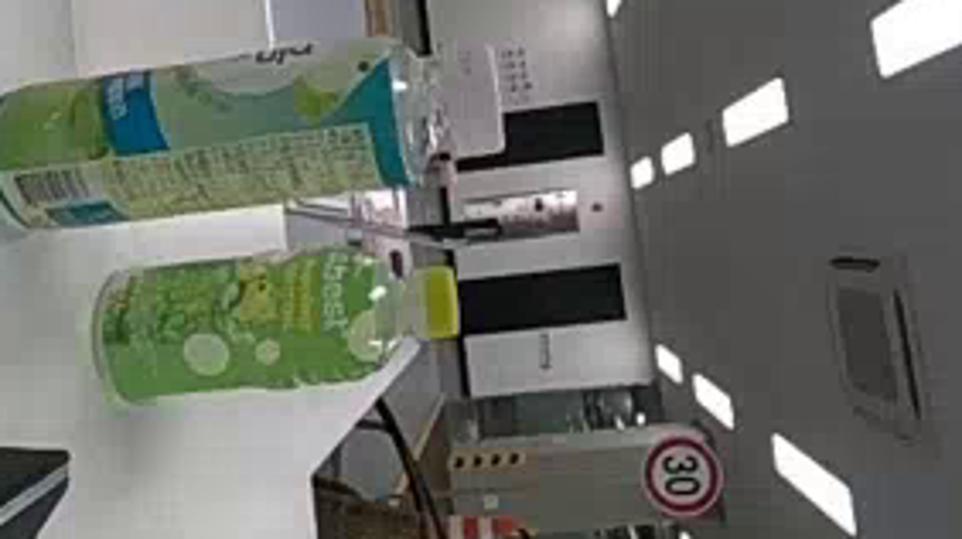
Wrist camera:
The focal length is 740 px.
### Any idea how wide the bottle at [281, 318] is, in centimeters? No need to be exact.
roughly 5 centimeters

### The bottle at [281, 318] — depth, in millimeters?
roughly 289 millimeters

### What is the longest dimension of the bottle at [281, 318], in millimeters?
roughly 151 millimeters

